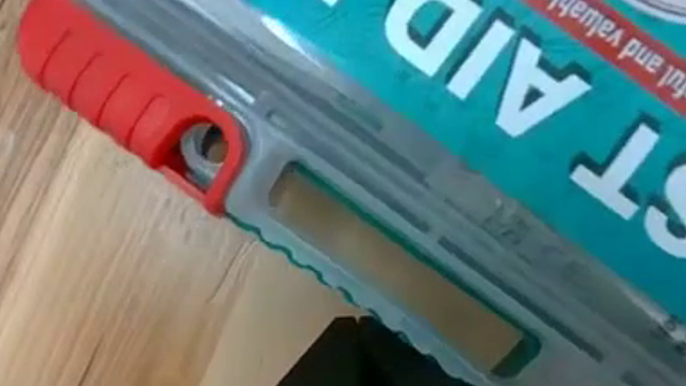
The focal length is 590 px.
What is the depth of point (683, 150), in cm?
7.4
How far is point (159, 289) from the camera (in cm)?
12.1
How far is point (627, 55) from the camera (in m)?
0.074
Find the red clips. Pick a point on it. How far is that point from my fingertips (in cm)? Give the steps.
Where the fingertips would meet: pixel (365, 343), depth ≈ 11.0 cm
Red clips: pixel (119, 82), depth ≈ 7.8 cm
Forward = object depth − fingertip depth = 7.8 − 11.0 = -3.2 cm
Right of the fingertips ≈ -3.6 cm
Down from the fingertips ≈ -4.0 cm
Straight-line distance = √(forward² + right² + down²) = √((-3.2)² + (-3.6)² + (-4.0)²) = 6.3 cm
